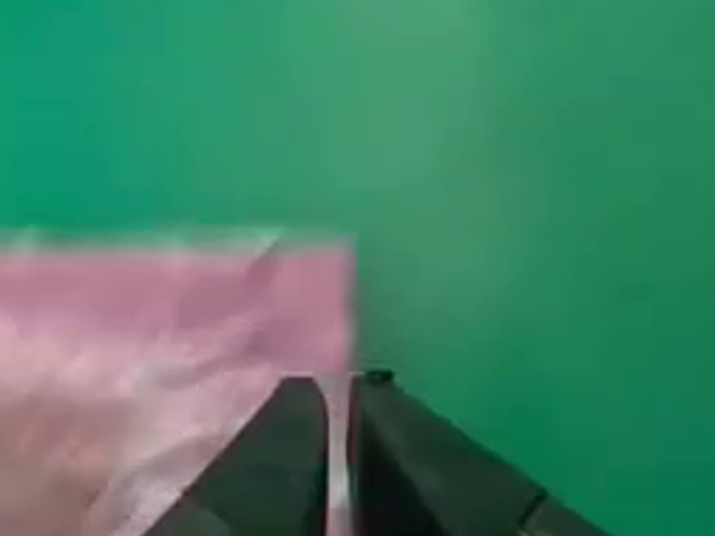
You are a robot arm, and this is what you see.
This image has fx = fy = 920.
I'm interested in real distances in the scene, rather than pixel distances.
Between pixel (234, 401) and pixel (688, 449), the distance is 0.06 metres.
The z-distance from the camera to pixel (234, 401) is 0.13 metres.
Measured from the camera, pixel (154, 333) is 0.13 metres away.
